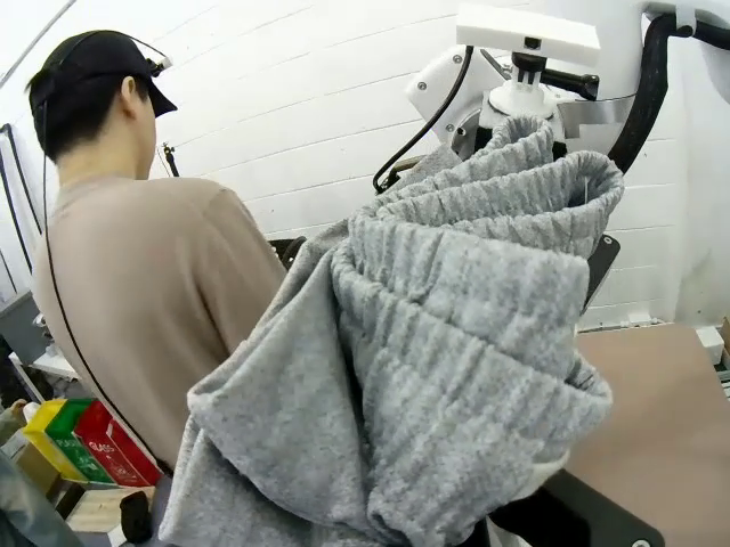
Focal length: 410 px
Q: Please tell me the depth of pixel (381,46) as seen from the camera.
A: Roughly 149.2 cm
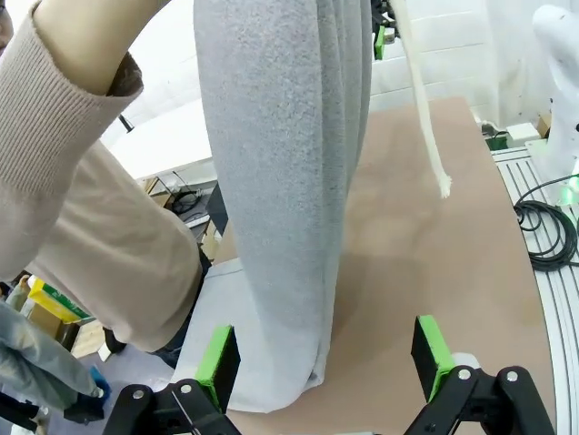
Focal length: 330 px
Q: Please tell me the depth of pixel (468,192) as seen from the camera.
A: Roughly 53.5 cm
